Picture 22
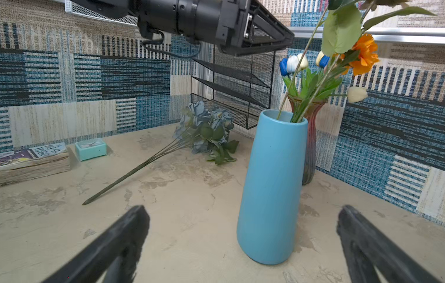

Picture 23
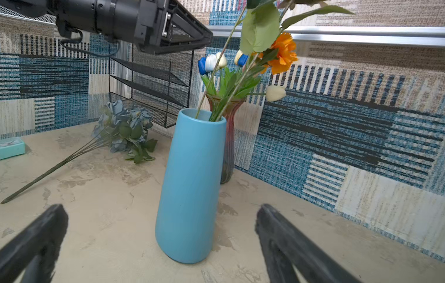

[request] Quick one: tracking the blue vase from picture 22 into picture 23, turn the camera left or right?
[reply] Left
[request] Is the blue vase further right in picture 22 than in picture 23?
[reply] Yes
